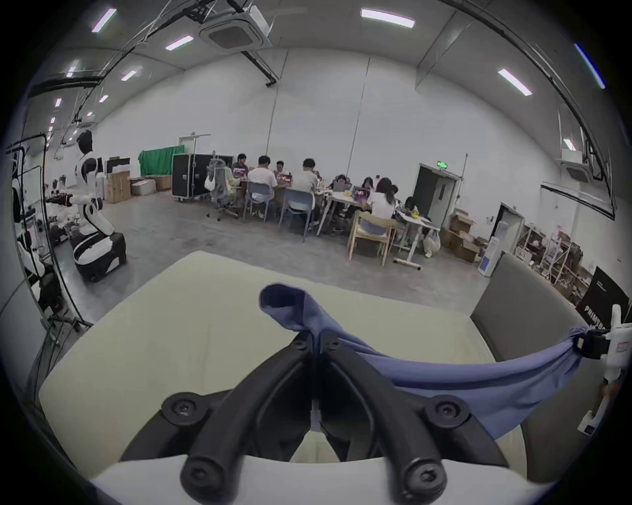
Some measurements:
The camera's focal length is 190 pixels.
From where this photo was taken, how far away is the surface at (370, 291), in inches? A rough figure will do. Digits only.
79
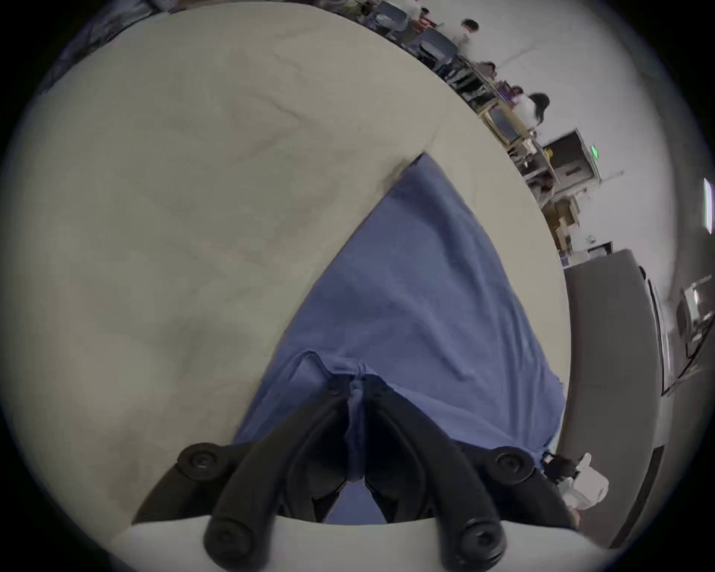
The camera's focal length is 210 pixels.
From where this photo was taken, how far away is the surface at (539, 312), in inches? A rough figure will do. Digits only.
14
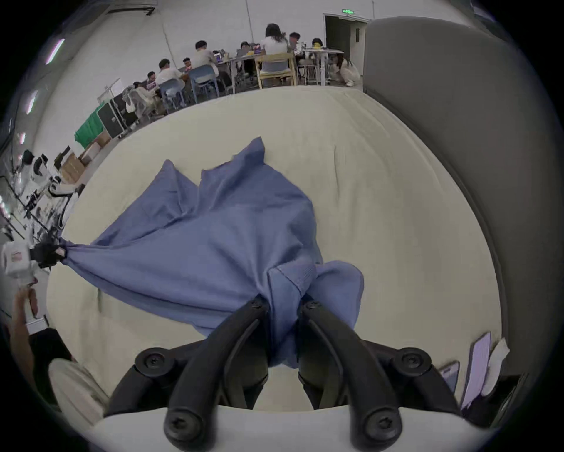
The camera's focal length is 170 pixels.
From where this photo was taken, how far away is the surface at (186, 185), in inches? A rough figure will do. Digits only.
14
